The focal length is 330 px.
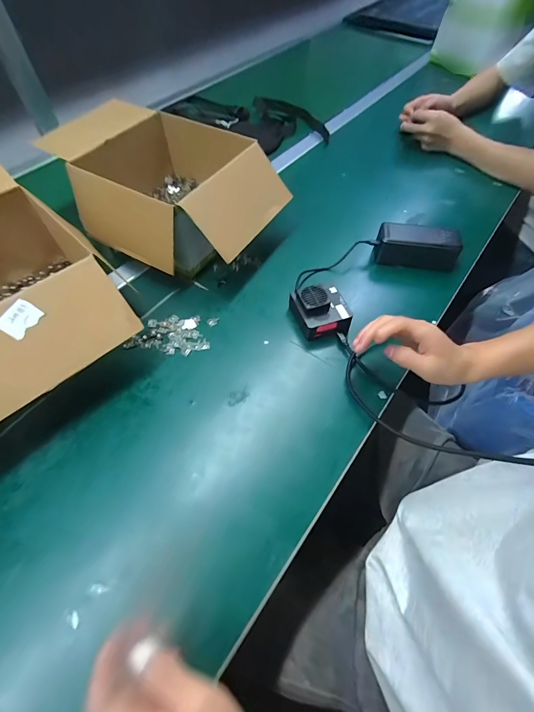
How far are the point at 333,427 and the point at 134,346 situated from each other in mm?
308

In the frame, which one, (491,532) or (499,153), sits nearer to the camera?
(491,532)

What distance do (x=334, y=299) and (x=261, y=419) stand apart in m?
0.21

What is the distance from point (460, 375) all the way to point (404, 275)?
251 millimetres

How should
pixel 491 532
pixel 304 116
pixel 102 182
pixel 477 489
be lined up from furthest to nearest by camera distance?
1. pixel 304 116
2. pixel 102 182
3. pixel 477 489
4. pixel 491 532

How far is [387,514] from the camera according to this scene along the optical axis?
1.794 ft

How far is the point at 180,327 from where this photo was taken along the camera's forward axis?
0.51 meters

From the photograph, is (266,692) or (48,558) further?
(266,692)

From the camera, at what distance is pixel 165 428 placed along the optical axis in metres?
0.43

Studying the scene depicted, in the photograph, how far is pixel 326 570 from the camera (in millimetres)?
524

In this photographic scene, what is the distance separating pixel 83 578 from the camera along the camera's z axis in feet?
1.11

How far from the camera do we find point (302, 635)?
1.412ft

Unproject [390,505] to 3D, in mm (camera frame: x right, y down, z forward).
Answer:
(202, 245, 544)

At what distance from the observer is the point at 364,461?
22.39 inches

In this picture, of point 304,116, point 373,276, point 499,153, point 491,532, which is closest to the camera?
point 491,532

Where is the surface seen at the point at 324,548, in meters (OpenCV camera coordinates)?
(0.095, 0.315, 0.540)

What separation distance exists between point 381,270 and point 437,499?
0.37 metres

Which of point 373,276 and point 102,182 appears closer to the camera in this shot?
point 102,182

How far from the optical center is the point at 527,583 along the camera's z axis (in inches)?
8.92

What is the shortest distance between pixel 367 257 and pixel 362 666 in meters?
0.59

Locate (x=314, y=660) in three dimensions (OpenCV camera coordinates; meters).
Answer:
(0.060, 0.386, 0.419)

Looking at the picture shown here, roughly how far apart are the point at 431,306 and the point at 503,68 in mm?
740

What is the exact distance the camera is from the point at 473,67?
116.3 centimetres
